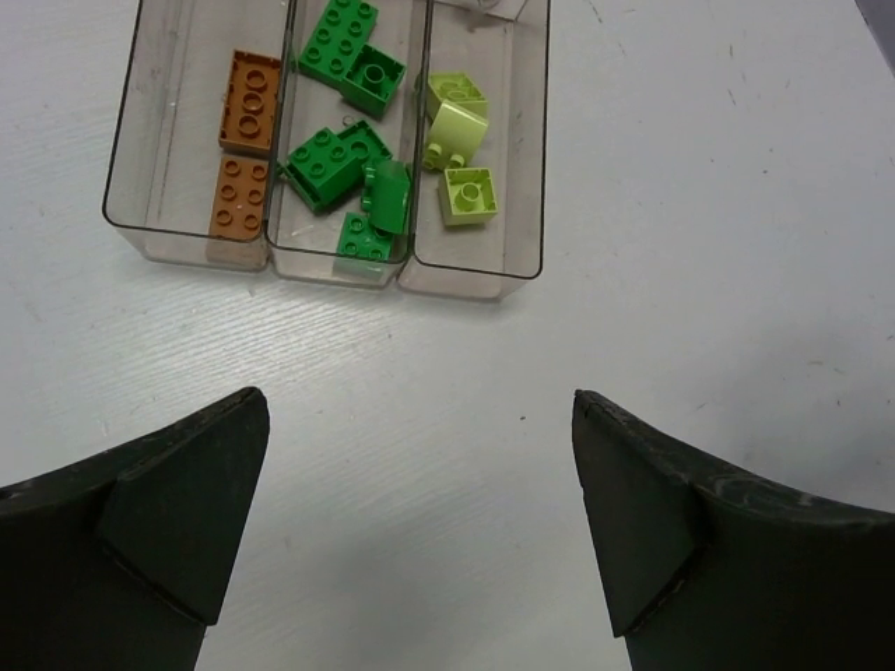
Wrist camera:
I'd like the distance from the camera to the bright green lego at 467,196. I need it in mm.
Around 368 mm.
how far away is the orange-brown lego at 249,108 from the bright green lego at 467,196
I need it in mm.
Close to 149 mm.
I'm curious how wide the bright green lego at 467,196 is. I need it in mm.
36 mm wide.
